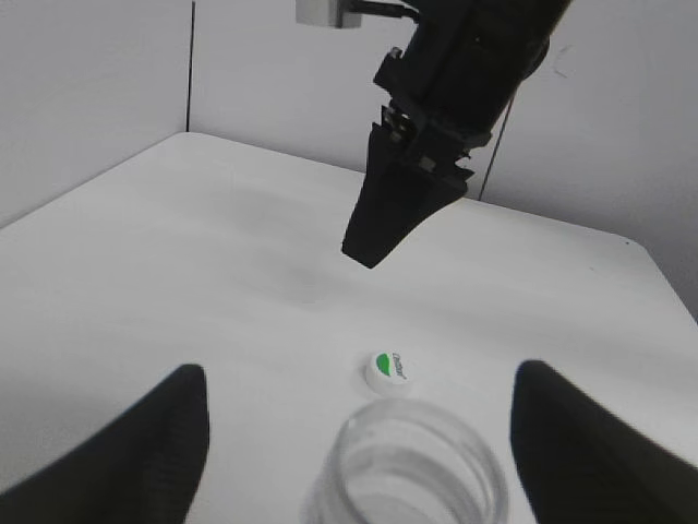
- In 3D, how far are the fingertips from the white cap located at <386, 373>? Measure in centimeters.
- roughly 23.4 cm
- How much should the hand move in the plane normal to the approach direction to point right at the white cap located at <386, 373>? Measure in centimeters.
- right by 2.1 cm and down by 12.7 cm
